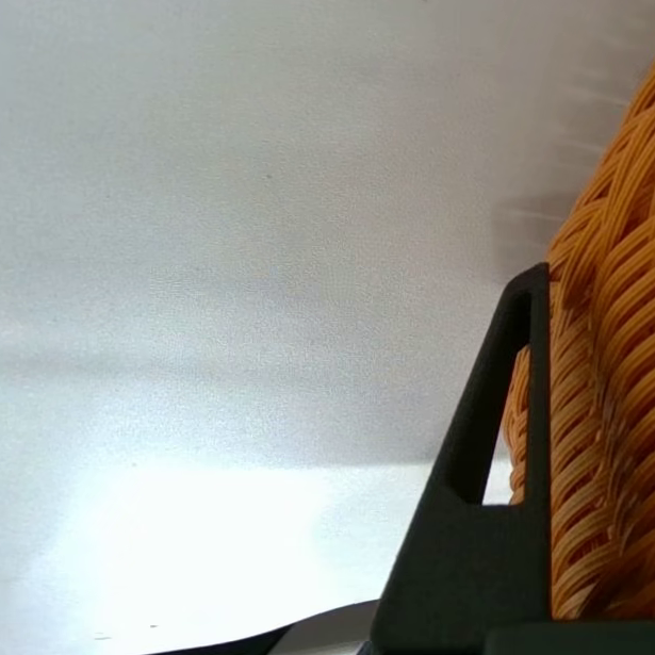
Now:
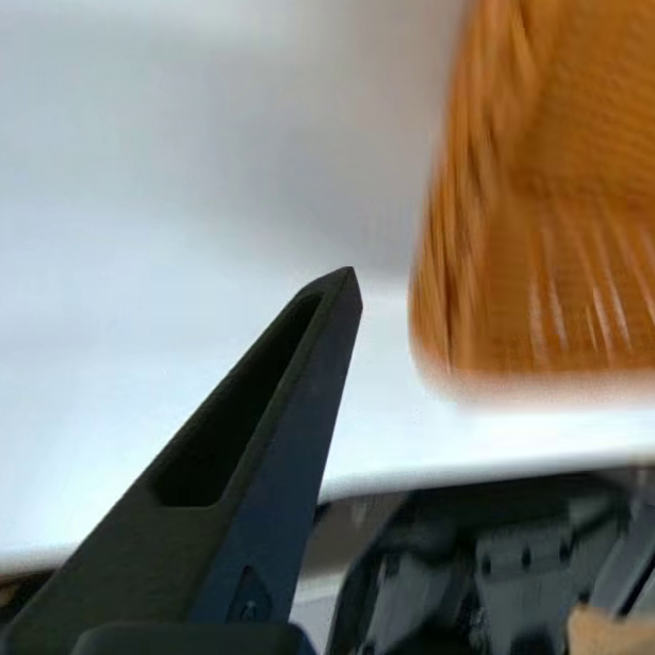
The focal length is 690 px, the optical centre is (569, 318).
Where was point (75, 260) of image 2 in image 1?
[33, 443]
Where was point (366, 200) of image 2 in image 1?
[437, 371]
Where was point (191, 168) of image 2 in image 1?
[198, 348]
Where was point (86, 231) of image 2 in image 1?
[49, 415]
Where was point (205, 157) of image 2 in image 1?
[219, 335]
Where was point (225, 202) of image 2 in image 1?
[244, 380]
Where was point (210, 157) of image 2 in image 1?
[227, 335]
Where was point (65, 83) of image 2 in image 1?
[8, 260]
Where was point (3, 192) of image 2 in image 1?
out of view
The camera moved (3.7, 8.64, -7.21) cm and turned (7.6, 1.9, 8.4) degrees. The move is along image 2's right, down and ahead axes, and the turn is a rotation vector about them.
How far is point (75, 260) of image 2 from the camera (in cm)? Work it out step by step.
In image 1: (33, 443)
Lens distortion: too large to triangulate
Estimated depth ≈ 22.0 cm
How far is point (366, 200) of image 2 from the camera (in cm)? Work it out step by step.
In image 1: (437, 371)
Lens distortion: small
Corrected for the turn = (437, 371) rotated by (-7.6, -1.9, -8.4) degrees = (426, 486)
Parallax in y = 486 - 200 = 286 px
Pixels from centre = 486 - 318 = 168 px
Depth = (focal length · move down - pixels from centre · move ahead) / parallax = (690 · 8.64 - 168 · (-7.21)) / 286 = (5961.6 - (-1211.28)) / 286 = 7172.88 / 286 = 25.1 cm
